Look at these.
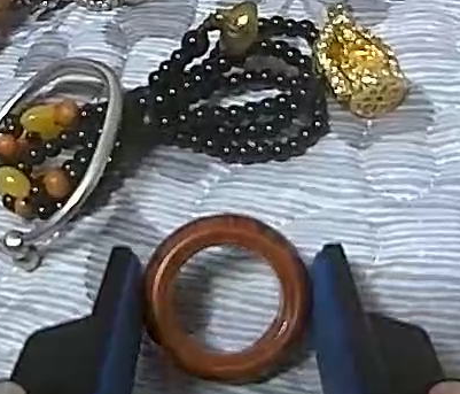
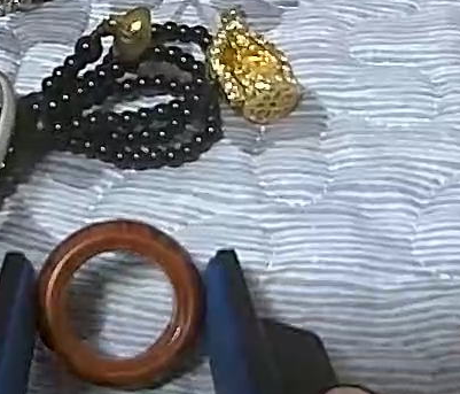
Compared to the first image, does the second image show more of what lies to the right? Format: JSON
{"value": "yes"}

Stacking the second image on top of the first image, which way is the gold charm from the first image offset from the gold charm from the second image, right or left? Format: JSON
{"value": "right"}

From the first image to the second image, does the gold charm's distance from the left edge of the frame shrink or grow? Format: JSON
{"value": "shrink"}

